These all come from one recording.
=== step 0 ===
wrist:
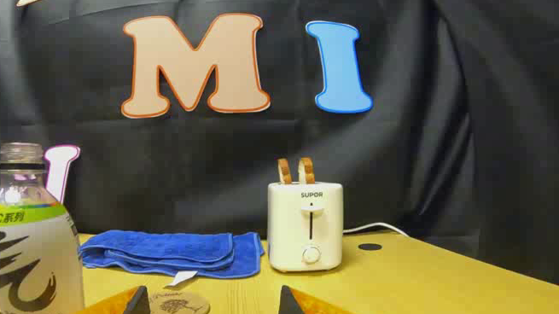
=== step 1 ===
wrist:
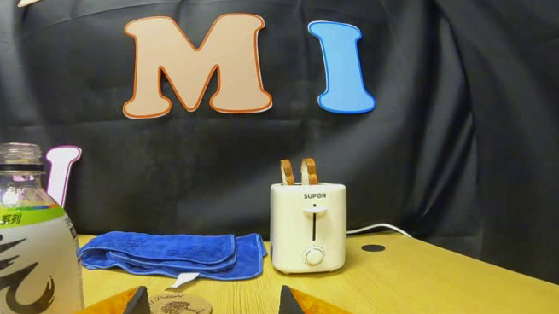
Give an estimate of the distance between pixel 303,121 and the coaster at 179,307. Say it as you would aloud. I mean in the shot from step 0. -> fifty-two centimetres
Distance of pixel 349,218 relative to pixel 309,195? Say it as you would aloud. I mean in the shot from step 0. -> thirty-one centimetres
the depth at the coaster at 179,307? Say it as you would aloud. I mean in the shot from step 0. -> twenty-seven centimetres
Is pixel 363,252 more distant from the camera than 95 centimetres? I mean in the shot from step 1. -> nope
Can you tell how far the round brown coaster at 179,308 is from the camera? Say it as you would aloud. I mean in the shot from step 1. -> twenty-seven centimetres
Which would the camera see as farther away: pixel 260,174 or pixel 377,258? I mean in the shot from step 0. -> pixel 260,174
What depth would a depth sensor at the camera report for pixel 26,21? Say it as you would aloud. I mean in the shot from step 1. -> fifty centimetres
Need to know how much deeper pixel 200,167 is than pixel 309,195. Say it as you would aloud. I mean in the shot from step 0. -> twenty-one centimetres
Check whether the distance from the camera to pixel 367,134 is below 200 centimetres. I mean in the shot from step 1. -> yep
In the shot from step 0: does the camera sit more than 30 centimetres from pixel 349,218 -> yep
